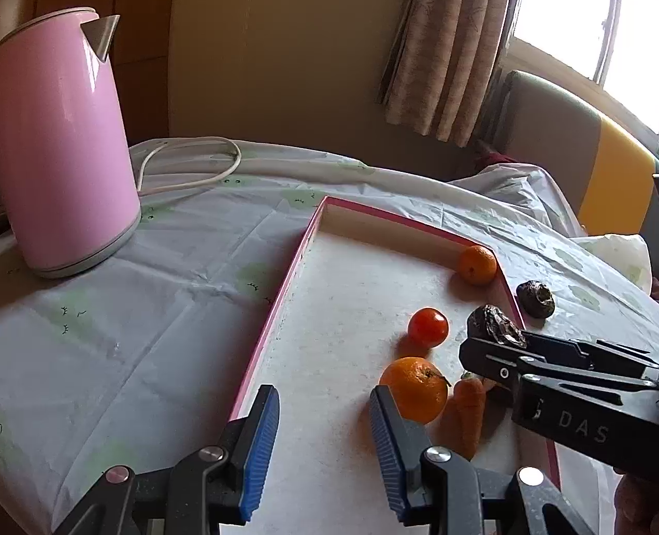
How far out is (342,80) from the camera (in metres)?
1.119

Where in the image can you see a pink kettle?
(55,144)

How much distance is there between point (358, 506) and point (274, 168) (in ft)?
1.277

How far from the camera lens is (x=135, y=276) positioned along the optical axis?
0.768 feet

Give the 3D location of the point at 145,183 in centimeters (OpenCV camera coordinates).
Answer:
(-24.2, -11.9, 36.4)

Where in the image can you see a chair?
(578, 154)

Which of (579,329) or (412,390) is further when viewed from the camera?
(579,329)

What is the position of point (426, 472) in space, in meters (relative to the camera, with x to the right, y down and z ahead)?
(0.025, 0.051, 0.066)

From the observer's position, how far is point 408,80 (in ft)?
3.067

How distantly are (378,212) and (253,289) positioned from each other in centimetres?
14.9

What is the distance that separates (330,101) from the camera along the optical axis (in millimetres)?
1180

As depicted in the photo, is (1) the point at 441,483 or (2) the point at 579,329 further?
(2) the point at 579,329

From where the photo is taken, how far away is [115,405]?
0.480 ft

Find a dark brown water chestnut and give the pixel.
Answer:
[494, 324]

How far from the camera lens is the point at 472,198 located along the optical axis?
1.480ft

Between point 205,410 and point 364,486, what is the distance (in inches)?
3.84

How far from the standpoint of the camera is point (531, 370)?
11.2cm

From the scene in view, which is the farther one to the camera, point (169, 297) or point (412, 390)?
point (169, 297)

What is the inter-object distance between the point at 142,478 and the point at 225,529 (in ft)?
0.259

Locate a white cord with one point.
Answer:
[196, 165]

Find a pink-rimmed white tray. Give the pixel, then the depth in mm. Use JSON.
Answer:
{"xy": [278, 304], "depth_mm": 190}

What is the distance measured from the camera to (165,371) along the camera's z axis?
17.2 centimetres

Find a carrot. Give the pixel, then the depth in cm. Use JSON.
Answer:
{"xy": [469, 413], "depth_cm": 16.7}
